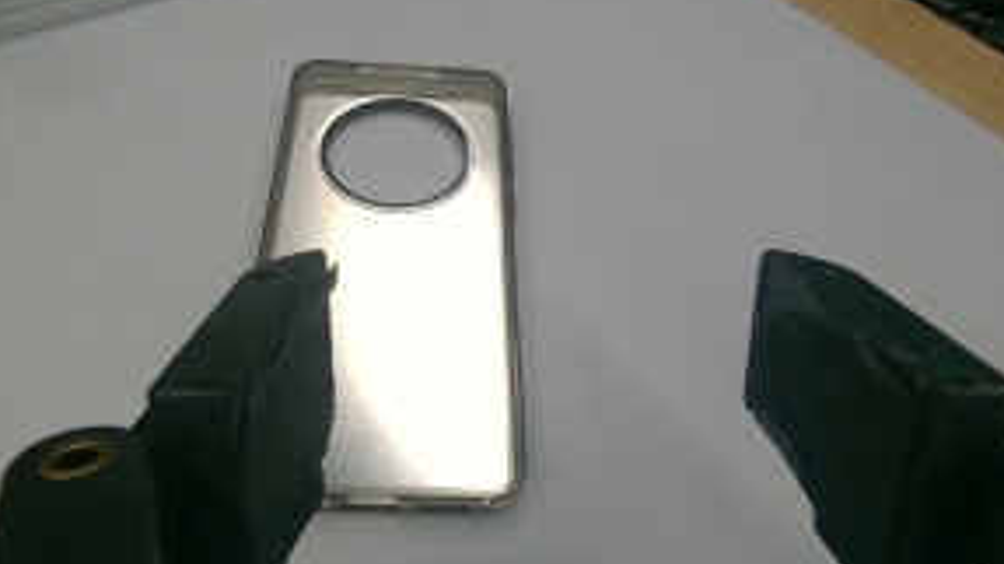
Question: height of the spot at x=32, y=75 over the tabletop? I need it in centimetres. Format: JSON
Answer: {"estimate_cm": 0.0}

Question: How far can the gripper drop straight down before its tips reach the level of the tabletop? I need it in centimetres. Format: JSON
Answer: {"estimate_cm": 10.4}

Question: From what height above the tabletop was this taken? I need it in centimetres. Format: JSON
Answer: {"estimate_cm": 19.5}

